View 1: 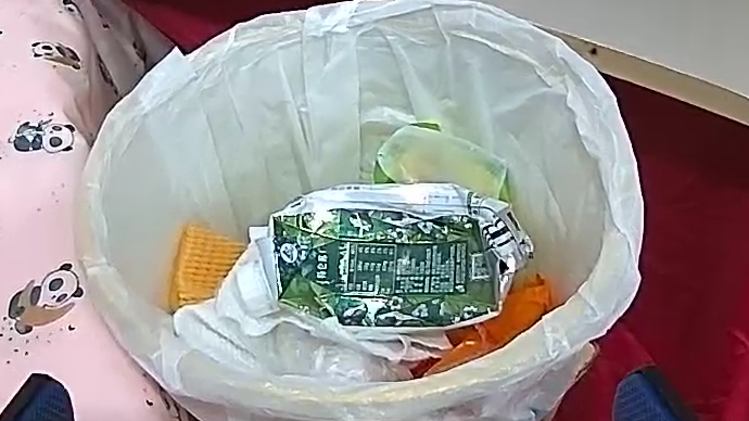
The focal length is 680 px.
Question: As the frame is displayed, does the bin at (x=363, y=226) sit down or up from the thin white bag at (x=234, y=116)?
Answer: down

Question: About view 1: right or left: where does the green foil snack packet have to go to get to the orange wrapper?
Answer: left

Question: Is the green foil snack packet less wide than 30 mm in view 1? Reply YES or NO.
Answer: NO

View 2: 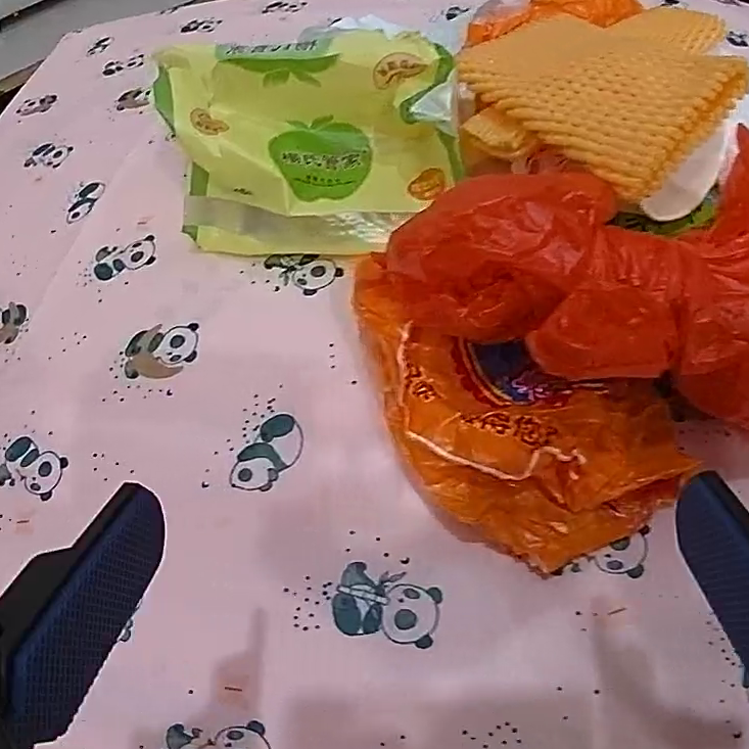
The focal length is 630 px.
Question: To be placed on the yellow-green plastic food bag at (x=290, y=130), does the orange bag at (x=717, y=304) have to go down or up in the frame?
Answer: up

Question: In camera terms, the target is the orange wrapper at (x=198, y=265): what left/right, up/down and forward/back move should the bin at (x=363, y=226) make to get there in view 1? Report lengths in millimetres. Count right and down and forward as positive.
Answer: (-94, 25, 45)

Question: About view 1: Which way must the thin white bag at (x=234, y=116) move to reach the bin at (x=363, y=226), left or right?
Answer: right

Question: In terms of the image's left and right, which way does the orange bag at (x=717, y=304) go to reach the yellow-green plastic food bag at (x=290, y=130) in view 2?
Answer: left

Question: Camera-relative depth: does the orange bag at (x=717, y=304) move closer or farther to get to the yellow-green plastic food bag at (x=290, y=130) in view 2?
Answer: farther

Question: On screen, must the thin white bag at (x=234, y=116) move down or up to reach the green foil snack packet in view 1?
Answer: down

